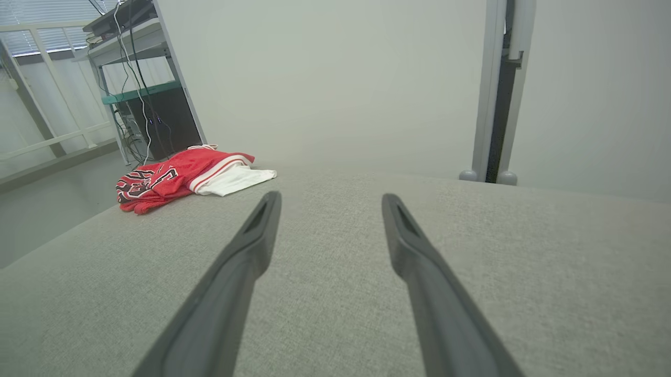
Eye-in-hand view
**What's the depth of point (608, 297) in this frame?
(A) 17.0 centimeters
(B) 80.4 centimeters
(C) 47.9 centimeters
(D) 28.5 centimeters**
A

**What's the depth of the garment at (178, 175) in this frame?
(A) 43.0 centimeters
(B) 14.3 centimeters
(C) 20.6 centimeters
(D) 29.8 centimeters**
A

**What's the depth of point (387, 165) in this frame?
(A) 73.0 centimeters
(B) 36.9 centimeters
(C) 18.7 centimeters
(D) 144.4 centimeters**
A

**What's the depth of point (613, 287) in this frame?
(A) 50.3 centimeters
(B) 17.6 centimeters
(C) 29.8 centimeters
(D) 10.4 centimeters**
B

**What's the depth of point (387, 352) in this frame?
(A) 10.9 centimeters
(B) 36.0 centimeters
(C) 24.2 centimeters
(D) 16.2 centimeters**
D

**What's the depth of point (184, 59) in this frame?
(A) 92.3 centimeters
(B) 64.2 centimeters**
A

